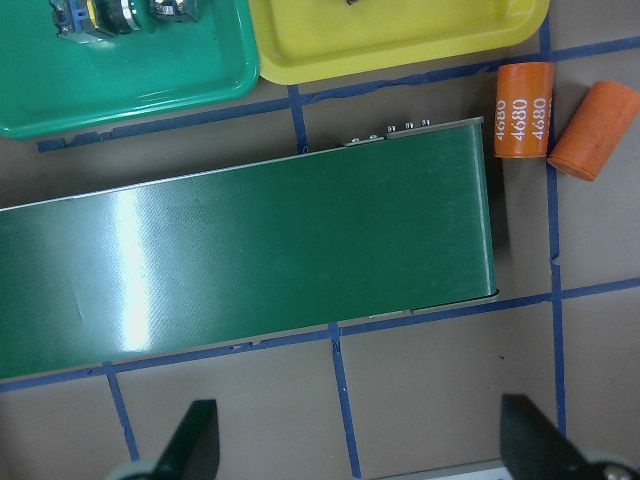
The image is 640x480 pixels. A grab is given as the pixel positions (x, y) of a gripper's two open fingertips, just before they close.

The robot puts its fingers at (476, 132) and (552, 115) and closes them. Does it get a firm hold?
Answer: Yes

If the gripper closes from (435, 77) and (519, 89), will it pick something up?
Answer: No

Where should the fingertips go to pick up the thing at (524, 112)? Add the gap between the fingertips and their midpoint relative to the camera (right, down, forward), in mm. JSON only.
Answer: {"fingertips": [[473, 114], [556, 115]], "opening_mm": 78, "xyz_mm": [180, -116, 432]}

